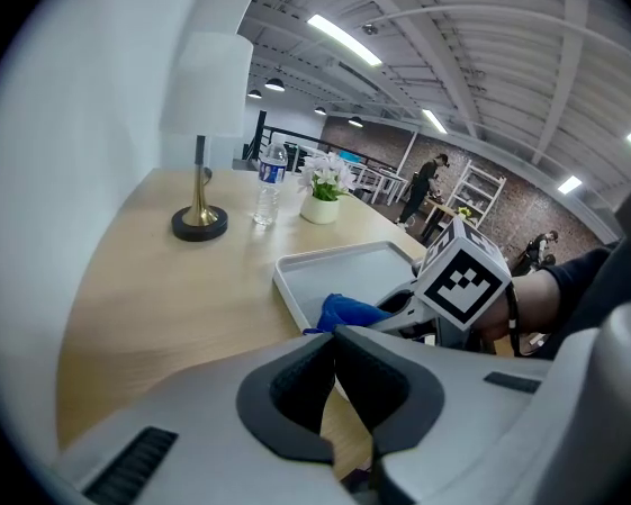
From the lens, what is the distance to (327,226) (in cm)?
53.4

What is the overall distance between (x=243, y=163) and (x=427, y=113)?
456.8cm

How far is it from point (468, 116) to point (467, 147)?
1.296 m

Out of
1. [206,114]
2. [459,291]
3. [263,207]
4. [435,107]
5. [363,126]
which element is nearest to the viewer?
[459,291]

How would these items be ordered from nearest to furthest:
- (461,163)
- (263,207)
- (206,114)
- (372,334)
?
(372,334)
(206,114)
(263,207)
(461,163)

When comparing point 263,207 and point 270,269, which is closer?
point 270,269

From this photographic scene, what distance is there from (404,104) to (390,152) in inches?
64.67

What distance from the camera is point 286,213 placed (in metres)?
0.533

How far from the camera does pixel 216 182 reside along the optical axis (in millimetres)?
584

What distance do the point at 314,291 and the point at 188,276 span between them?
0.221 metres

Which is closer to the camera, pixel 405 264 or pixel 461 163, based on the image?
pixel 405 264

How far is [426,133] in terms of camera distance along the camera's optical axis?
3.777 m

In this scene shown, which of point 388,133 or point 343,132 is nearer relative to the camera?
point 388,133

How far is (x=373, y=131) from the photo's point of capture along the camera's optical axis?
16.369ft

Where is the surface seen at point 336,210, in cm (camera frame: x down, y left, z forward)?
(-14.1, -7.1, 55.7)

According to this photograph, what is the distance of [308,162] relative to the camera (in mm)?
457

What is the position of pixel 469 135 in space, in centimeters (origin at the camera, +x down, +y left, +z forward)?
(-307.5, -397.8, 280.0)

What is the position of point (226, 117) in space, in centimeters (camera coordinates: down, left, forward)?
(-22.0, 15.4, 22.1)

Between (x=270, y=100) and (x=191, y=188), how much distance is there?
609.9 cm

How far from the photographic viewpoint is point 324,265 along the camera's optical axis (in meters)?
0.357

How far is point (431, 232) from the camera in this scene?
2.771m

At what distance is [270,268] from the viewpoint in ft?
1.084

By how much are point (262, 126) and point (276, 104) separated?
225.1 cm
